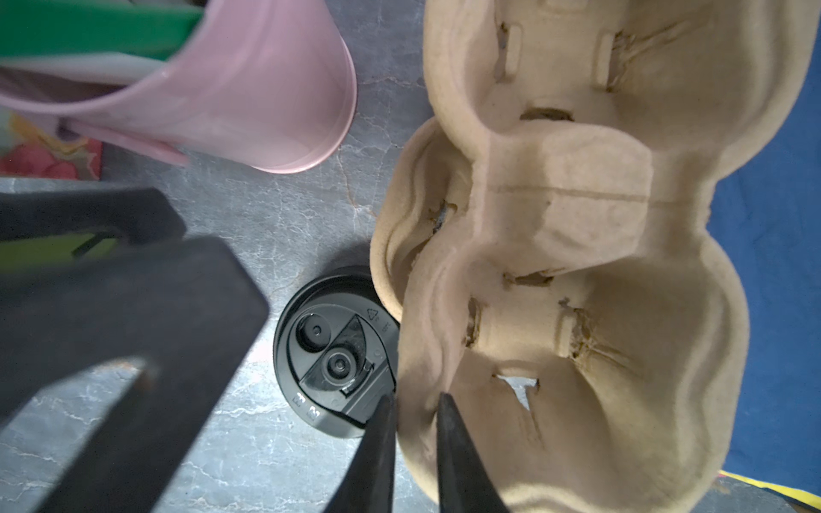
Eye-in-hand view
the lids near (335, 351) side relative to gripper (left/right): left
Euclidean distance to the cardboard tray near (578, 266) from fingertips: 0.07 metres
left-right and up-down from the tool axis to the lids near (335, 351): left: 0.04 metres and down: 0.02 metres
